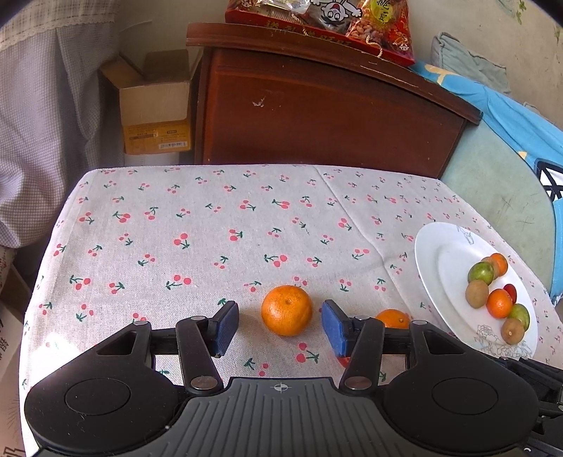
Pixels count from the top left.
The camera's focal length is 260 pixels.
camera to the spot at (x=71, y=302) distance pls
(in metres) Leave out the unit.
0.136

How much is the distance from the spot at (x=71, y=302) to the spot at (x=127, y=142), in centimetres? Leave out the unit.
36.9

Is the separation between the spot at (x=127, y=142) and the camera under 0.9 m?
Yes

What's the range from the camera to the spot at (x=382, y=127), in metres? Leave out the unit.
0.344

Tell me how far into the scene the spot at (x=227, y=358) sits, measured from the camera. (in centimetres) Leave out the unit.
14.5

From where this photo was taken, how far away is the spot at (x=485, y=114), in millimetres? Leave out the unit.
330

